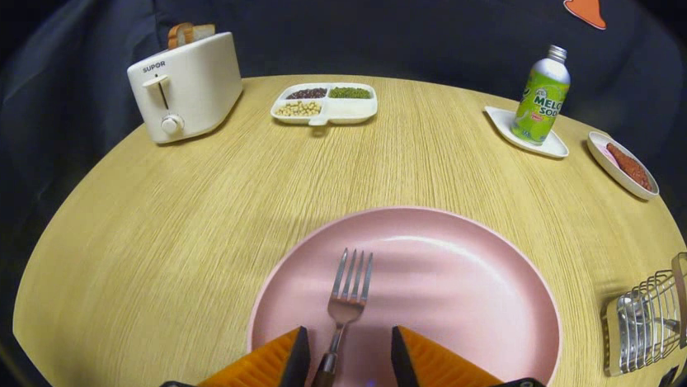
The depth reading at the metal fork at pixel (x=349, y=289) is 0.17 metres.
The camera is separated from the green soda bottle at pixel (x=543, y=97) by 0.28 metres.
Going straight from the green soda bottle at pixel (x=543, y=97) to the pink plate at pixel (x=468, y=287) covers 0.33 metres.
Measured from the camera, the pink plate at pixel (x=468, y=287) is 0.17 metres away.
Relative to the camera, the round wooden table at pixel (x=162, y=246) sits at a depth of 0.20 metres.
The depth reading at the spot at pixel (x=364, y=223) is 0.20 metres.
